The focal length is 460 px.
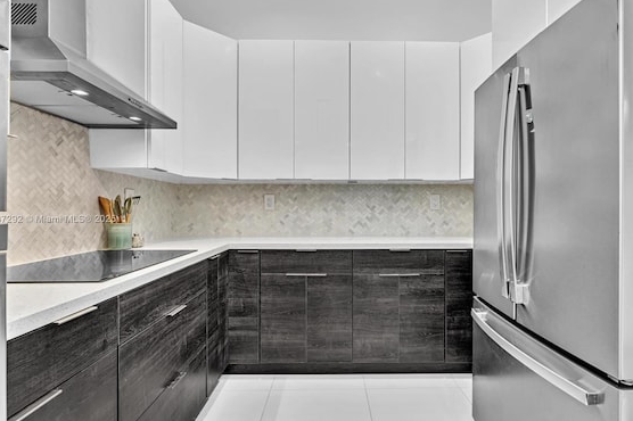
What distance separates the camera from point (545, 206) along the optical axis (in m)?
1.30

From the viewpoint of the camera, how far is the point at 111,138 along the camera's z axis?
8.06 feet

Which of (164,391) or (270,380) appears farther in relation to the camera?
(270,380)

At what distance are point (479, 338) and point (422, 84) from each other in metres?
1.86

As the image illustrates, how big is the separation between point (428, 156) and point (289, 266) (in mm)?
1223

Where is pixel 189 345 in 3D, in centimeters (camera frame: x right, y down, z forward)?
(-58, 62, 214)

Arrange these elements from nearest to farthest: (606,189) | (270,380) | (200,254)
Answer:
(606,189)
(200,254)
(270,380)

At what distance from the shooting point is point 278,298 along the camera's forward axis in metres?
2.92

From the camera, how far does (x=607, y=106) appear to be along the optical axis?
1044 mm

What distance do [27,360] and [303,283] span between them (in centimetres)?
200

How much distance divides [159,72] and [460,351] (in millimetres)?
2441

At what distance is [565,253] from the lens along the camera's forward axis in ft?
3.95

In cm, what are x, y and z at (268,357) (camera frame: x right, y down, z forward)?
(-31, 94, 292)

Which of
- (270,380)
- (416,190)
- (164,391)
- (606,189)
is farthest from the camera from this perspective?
(416,190)

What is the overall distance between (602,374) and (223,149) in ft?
8.47

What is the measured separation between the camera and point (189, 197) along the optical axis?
11.8 feet

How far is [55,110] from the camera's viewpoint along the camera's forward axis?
2.08 metres

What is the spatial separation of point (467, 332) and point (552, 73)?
2003 millimetres

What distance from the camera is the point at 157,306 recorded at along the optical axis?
1.76 meters

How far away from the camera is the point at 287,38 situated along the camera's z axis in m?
3.47

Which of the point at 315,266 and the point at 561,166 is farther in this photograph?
the point at 315,266

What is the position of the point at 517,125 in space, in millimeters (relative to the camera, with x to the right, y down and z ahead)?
(651, -274, 1469)
